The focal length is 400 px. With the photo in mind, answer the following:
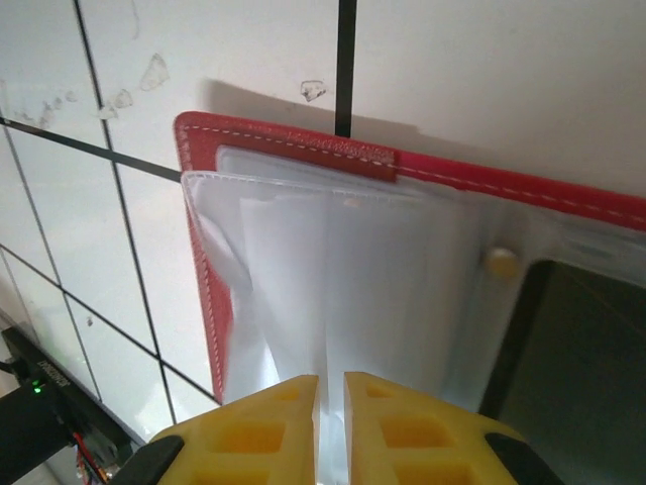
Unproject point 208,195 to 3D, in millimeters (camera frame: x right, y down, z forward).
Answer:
(-30, -14, 106)

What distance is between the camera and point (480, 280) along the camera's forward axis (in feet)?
0.239

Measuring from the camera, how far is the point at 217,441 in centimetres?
6.5

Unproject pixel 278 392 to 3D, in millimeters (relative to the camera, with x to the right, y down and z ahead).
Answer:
(-9, 29, 79)

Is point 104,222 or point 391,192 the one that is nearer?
point 391,192

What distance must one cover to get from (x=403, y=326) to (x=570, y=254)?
3.6cm

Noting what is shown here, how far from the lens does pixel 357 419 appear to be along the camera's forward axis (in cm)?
6.8

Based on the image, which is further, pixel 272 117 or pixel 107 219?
pixel 107 219

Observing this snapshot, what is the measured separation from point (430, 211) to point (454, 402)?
0.140ft

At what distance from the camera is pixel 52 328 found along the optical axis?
0.295 m

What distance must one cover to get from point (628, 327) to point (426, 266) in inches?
1.28

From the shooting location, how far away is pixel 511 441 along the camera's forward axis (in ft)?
0.195

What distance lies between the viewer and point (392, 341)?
0.089 meters

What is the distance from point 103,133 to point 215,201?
70 mm

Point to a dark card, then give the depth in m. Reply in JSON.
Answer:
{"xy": [575, 354], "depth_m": 0.065}

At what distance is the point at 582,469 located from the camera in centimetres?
7.3

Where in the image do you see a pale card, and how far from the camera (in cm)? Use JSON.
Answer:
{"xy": [353, 283], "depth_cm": 8.9}

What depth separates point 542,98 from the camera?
0.061 metres

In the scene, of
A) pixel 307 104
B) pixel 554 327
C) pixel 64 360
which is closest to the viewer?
pixel 554 327
